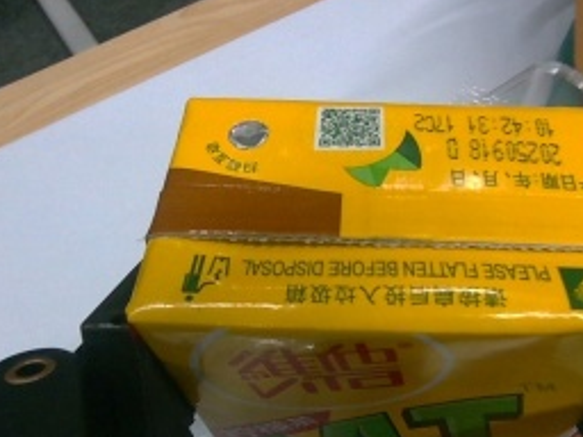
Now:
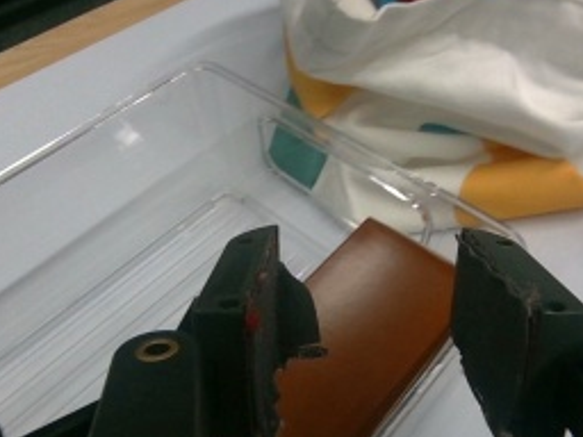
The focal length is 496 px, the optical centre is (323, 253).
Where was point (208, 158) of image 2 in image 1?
hidden
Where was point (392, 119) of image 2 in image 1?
out of view
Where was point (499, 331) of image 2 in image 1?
on the gripper
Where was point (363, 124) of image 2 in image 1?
out of view
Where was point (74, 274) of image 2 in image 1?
hidden
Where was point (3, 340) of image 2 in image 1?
hidden
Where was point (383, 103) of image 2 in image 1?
out of view
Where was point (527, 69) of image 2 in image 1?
out of view
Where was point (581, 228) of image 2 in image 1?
out of view
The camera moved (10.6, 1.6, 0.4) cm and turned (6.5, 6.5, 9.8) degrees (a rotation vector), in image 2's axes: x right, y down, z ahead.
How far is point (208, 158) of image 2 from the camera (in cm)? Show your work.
In image 1: hidden, so can't triangulate
Depth by eye: about 28.6 cm
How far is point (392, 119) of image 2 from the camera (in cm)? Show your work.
In image 1: out of view, so can't triangulate
Depth by eye: about 23.5 cm
